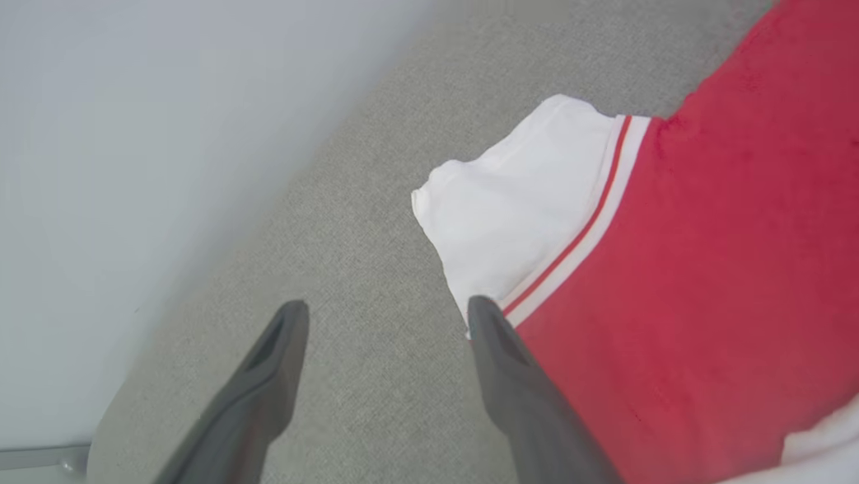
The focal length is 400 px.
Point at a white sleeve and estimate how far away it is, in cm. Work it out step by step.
Location: (492, 212)
Endpoints: (439, 255), (613, 147)
Apparent size = √((613 - 439)² + (255 - 147)²) = 205 px
Real size ≈ 12.9 cm
Distance from the camera = focal length · real size / apparent size = 400 · 12.9 / 205 = 25.2 cm
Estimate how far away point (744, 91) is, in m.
0.233
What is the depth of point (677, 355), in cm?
21.1
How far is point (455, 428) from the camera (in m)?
0.244
